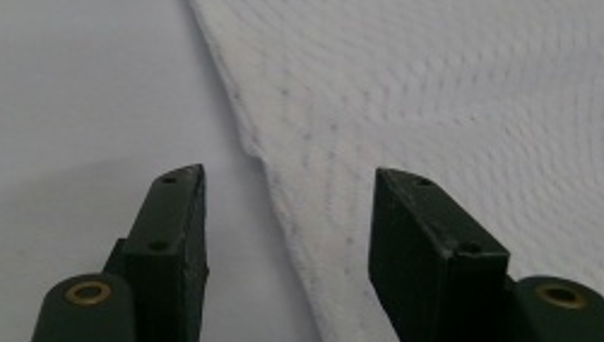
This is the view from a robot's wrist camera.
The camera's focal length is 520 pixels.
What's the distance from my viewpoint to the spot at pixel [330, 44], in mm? 189 mm
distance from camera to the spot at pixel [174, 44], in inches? 6.4 in
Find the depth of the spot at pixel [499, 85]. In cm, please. 21.4 cm
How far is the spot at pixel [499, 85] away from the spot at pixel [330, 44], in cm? 7.1 cm
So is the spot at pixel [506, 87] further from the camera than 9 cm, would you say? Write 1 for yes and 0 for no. 1
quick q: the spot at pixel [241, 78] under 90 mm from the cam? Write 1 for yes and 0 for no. 0
